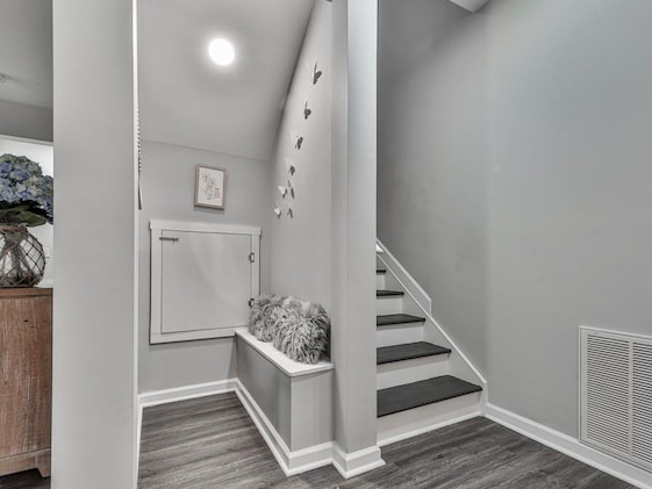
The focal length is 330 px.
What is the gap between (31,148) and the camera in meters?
1.97

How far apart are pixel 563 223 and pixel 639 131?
52cm

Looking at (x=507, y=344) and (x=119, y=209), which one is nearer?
(x=119, y=209)

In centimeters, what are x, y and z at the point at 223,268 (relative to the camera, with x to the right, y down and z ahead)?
(-82, 19, 260)

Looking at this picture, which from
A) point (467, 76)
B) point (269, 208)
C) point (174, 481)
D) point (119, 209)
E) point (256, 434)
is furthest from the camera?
point (269, 208)

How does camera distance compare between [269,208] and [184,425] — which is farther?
[269,208]

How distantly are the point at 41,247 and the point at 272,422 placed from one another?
142cm

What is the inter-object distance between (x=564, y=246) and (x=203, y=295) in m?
2.36

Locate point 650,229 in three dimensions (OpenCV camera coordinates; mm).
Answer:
(1455, -70, 1542)

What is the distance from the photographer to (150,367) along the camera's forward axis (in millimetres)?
2348

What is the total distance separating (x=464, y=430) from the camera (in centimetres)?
201

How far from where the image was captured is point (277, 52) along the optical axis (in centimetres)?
231

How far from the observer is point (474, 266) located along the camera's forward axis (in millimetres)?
2305

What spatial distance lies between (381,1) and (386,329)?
3207 millimetres

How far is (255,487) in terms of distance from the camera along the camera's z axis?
1.49 m

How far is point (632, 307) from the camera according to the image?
159cm

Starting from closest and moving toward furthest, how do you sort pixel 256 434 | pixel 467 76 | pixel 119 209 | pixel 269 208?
pixel 119 209 → pixel 256 434 → pixel 467 76 → pixel 269 208

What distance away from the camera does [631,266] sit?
63.0 inches

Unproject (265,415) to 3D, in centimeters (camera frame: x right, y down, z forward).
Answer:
(-36, 101, 197)

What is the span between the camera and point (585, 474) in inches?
64.3

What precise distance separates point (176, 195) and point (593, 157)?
260cm

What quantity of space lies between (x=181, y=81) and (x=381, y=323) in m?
2.20

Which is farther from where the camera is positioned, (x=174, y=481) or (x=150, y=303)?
(x=150, y=303)
